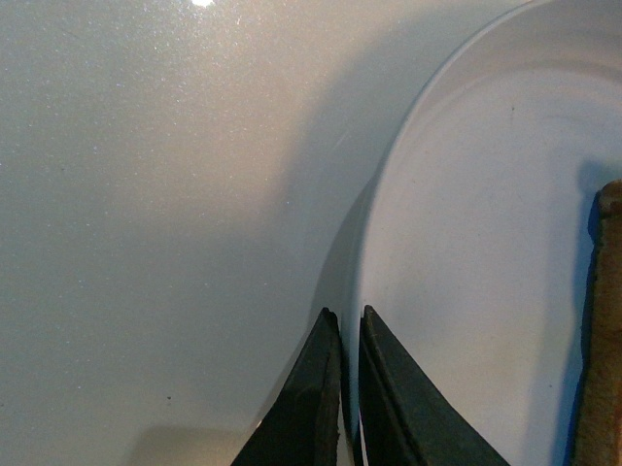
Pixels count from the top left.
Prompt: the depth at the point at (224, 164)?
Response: About 101 mm

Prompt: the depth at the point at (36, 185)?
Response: About 90 mm

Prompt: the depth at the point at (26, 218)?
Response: About 89 mm

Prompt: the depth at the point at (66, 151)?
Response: About 92 mm

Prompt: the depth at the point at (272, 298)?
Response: About 104 mm

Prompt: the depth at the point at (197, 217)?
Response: About 99 mm

